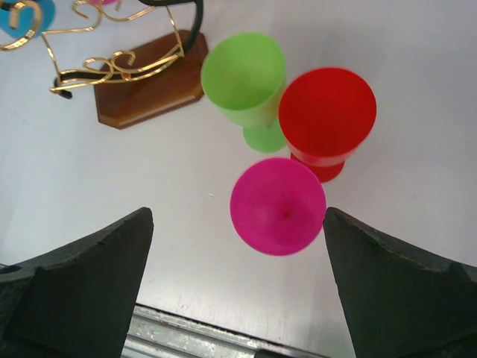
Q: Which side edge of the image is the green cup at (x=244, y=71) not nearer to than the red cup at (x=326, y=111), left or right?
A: right
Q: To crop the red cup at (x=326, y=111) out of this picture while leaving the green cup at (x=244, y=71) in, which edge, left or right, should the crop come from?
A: right
